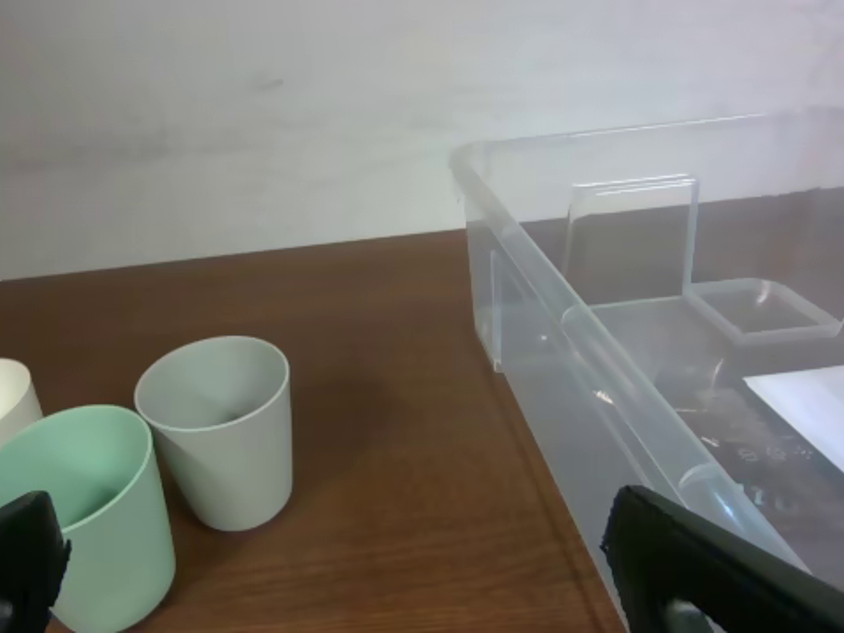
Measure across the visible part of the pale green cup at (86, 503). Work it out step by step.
Actual size ≈ 10.0 cm
Endpoints: (23, 431), (164, 592)
Apparent size = √((164 − 23)² + (592 − 431)²) = 214 px
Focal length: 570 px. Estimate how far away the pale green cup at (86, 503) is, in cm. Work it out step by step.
Distance from the camera = focal length × actual size / apparent size = 570 × 10.0 / 214 = 26.6 cm
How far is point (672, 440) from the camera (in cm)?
15.5
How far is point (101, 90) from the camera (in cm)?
54.6
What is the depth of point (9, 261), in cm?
62.9
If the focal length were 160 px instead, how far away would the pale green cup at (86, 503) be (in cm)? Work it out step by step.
Distance from the camera = focal length × actual size / apparent size = 160 × 10.0 / 214 = 7.5 cm
